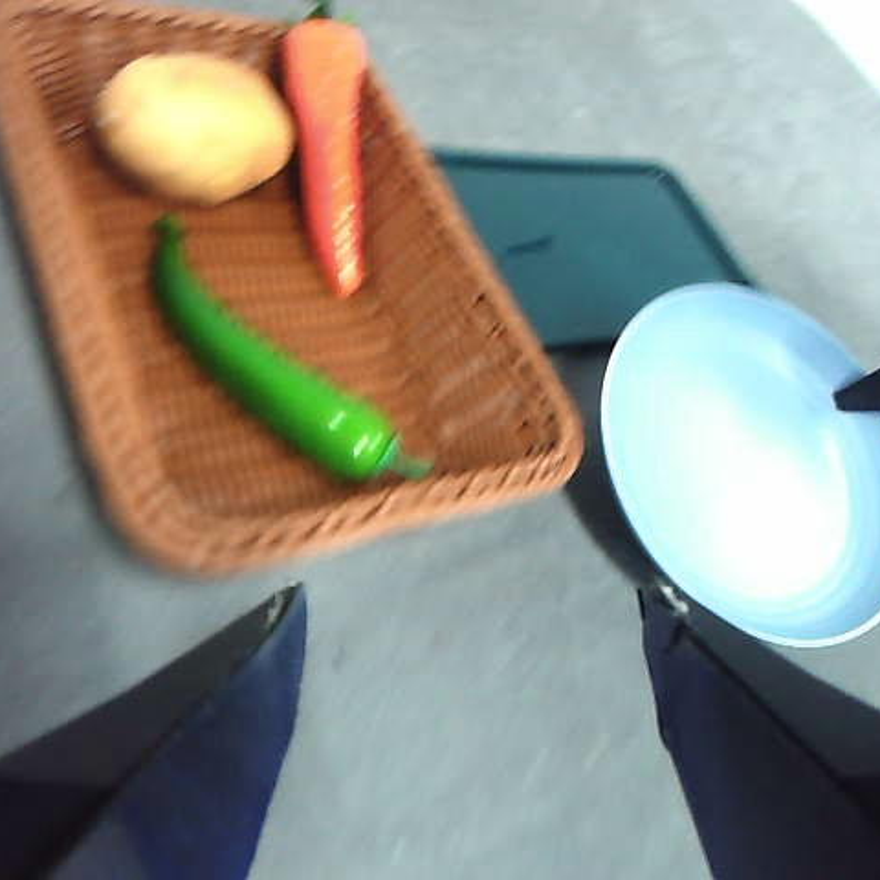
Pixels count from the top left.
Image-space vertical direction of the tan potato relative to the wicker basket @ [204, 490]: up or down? up
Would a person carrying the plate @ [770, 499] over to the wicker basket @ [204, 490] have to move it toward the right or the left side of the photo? left
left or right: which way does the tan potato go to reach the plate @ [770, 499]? right
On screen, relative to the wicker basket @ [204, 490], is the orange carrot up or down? up
